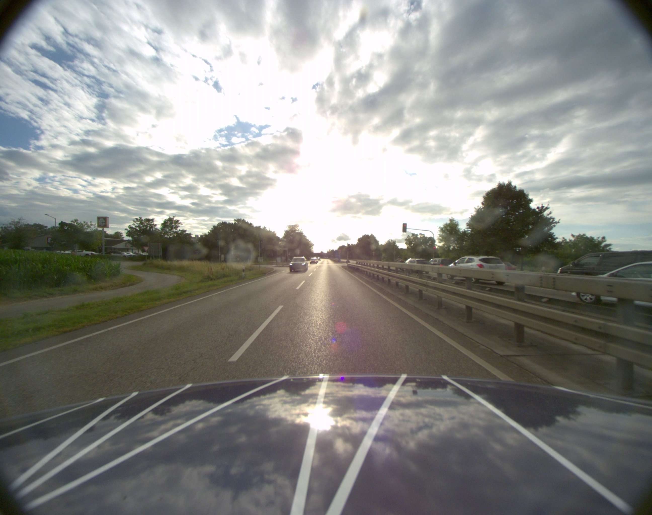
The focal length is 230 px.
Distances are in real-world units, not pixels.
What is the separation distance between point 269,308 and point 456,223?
39280 mm

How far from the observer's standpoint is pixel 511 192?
3072cm

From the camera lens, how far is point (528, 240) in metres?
26.7

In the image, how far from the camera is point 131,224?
188 feet

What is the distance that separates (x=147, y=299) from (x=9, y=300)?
5.25 metres

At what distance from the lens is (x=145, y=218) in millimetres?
59057

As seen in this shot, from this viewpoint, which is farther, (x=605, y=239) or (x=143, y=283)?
(x=605, y=239)

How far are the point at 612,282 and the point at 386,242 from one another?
6231 cm

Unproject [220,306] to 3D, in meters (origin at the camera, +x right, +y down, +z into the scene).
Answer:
(-3.80, 1.64, 8.18)

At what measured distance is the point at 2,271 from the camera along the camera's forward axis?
10.4m

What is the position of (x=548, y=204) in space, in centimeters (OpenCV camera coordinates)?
(2651, -665, 2745)

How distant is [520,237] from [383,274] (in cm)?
2702

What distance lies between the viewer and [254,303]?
8.48 m

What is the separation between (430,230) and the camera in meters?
34.2

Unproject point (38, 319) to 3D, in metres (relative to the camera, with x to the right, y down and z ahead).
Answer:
(-9.59, 1.96, 7.60)

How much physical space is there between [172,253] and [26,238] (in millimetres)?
25351

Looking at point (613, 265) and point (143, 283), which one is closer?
point (613, 265)

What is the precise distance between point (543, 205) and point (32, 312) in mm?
42359

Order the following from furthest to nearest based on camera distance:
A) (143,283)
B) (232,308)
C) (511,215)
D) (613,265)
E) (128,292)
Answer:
(511,215)
(143,283)
(128,292)
(613,265)
(232,308)

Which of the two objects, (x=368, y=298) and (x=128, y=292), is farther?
(x=128, y=292)

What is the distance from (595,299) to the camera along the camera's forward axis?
249 cm

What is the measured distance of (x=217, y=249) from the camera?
6057 cm

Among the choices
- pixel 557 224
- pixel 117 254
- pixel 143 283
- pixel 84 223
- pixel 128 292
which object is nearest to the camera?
pixel 128 292
